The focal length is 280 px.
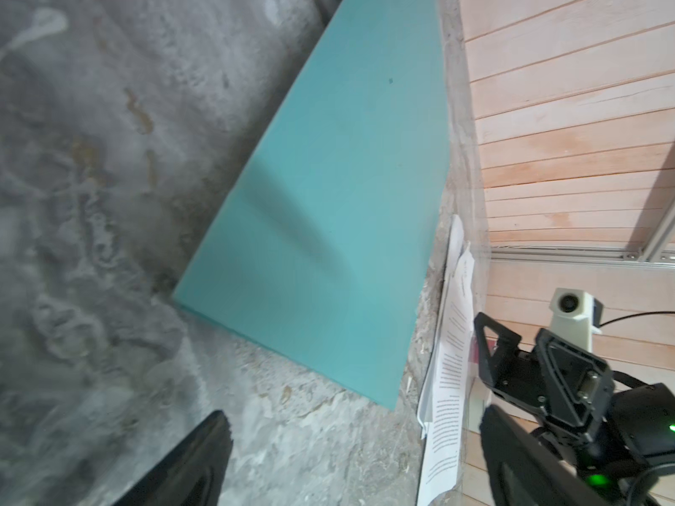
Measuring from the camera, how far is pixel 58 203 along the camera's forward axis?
0.079 meters

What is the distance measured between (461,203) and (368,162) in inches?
14.27

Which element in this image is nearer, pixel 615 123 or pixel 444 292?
pixel 444 292

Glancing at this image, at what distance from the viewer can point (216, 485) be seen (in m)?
0.084

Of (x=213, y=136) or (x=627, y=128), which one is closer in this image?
(x=213, y=136)

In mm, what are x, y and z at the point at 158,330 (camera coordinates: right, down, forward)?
(-60, 24, 99)

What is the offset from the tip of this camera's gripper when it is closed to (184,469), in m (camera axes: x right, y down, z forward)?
(-0.042, -0.004, -0.022)

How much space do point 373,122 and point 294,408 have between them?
0.544 ft

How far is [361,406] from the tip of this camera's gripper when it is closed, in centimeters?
13.7

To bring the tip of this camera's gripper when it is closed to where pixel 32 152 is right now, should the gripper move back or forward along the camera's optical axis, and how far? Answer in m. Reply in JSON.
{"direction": "back", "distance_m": 0.018}

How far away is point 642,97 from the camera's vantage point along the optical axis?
0.461 metres

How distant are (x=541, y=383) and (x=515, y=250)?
0.710 metres

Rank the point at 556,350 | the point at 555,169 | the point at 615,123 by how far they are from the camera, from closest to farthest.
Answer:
the point at 556,350
the point at 615,123
the point at 555,169

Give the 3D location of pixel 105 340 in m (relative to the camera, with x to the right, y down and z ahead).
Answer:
(-0.068, 0.024, 0.087)

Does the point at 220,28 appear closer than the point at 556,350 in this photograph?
Yes

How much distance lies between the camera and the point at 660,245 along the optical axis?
0.638 m

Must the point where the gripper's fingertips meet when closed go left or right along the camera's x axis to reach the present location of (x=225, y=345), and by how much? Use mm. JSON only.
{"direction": "left", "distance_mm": 51}

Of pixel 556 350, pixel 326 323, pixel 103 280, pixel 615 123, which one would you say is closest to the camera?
pixel 103 280

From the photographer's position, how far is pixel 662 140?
1.650ft

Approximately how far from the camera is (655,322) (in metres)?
0.658

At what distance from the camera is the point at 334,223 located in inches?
6.11

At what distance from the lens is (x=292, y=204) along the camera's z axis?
0.417 feet

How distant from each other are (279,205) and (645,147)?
2.500ft

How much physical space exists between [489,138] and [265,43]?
2.029 feet

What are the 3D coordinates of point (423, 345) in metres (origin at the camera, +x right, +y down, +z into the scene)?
(0.106, 0.106, 0.337)

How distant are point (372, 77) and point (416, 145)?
0.093 meters

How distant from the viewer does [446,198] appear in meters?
0.395
